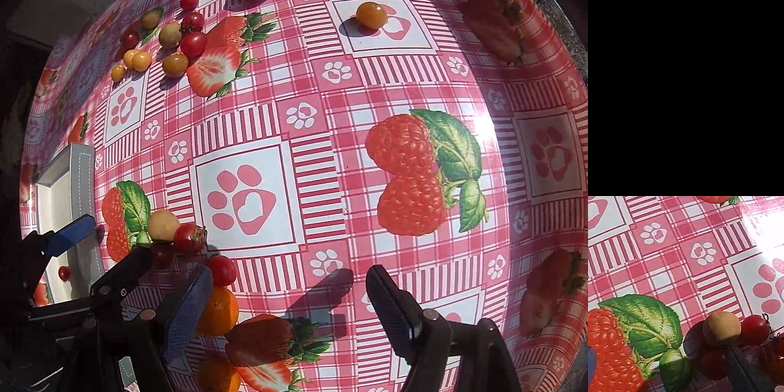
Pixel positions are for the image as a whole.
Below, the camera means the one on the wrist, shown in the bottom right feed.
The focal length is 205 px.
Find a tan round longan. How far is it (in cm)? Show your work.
Location: (721, 328)
Opposite edges: (722, 310), (722, 346)
Size in pixels = 346 − 310 = 36 px
Real size ≈ 2.4 cm
Distance = focal length × real size ÷ size in pixels = 205 × 2.4 ÷ 36 = 13.7 cm
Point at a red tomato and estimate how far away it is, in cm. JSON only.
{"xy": [754, 329], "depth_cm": 12.9}
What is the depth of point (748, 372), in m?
0.09
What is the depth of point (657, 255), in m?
0.15
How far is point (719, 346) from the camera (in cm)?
12.9
